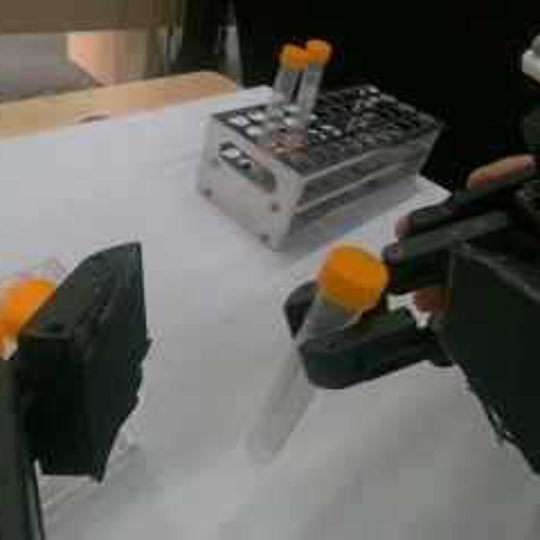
The orange cap seen at (352, 275) measures 0.8 inches across.
In camera coordinates, the orange cap seen at (352, 275) has a depth of 6.1 inches.
